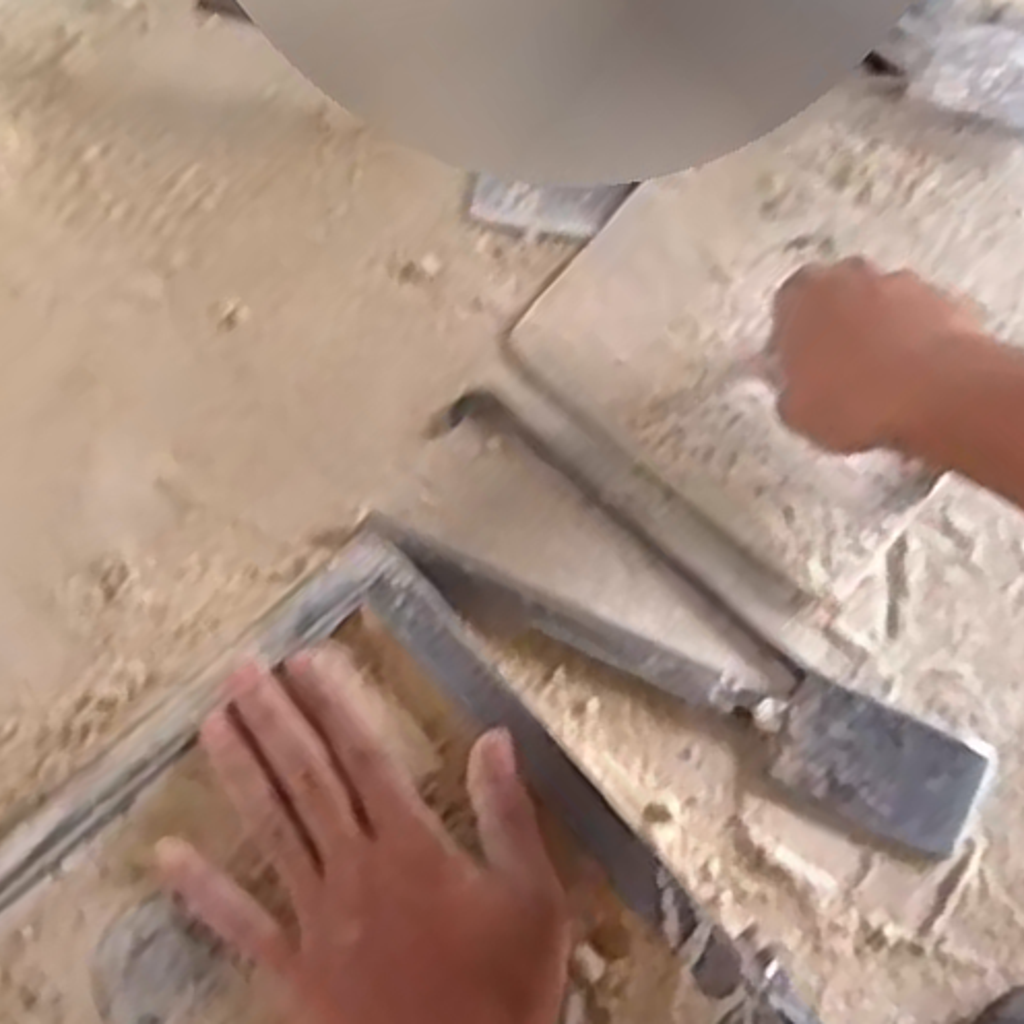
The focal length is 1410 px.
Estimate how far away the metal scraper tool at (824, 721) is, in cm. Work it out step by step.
Edge pixels: (445, 426), (972, 816)
True span parallel to the image plane ≈ 30.3 cm
Apparent span = sqrt((972 - 445)^2 + (816 - 426)^2) = 656 px
Distance from the camera = focal length * true span / apparent span = 1410 * 30.3 / 656 = 65.1 cm
